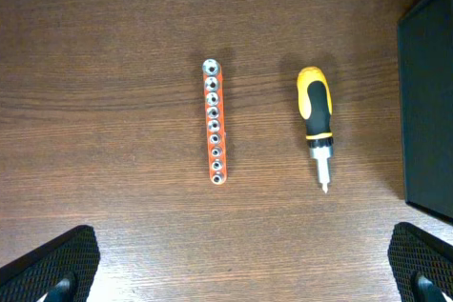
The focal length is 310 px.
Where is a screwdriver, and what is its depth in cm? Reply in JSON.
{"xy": [314, 91], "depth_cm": 27.8}
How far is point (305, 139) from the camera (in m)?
0.309
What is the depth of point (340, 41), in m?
0.309
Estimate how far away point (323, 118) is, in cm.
28.2
